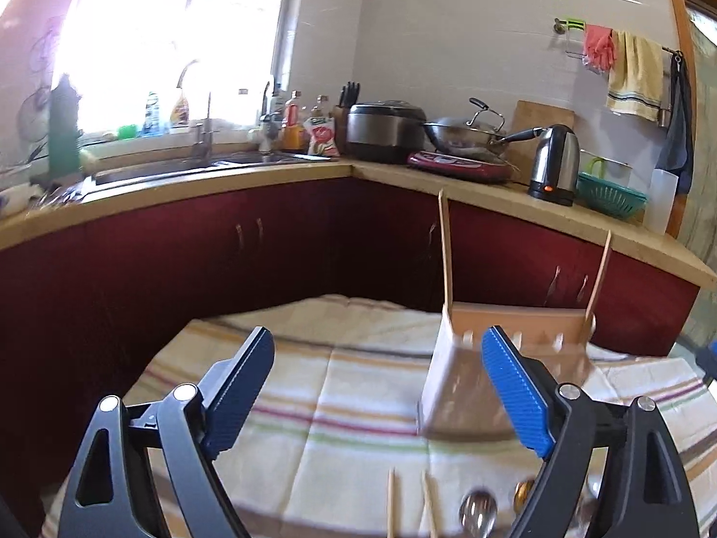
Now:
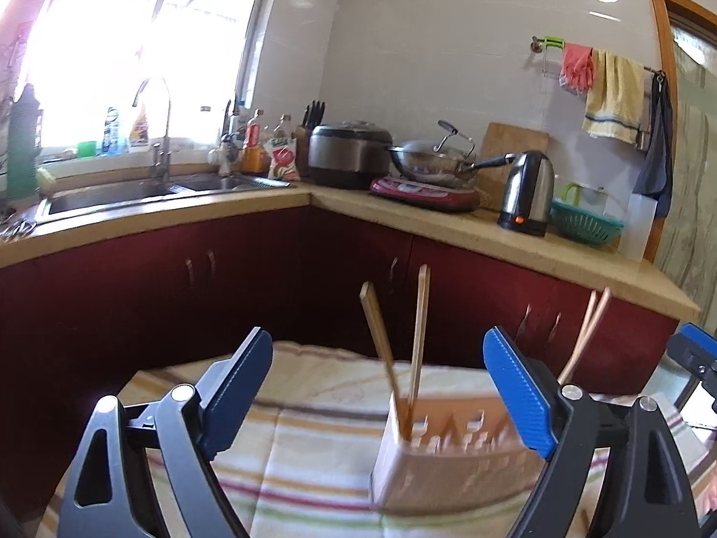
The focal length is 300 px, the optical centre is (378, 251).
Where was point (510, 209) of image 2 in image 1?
[539, 179]
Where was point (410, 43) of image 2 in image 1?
[438, 25]
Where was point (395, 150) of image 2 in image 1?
[430, 125]
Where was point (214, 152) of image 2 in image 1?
[254, 132]
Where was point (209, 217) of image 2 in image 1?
[258, 185]
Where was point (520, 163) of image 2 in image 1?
[547, 136]
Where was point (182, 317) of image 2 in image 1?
[230, 280]
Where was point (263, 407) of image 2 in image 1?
[315, 346]
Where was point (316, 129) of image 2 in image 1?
[353, 108]
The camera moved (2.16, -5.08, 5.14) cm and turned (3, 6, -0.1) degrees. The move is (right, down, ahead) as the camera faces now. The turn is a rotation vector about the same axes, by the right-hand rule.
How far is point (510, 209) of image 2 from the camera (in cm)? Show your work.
In image 1: (539, 179)
Lens distortion: too large to triangulate
Depth ≈ 75.0 cm
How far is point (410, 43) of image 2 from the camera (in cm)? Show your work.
In image 1: (438, 25)
Lens distortion: too large to triangulate
Depth ≈ 117.6 cm
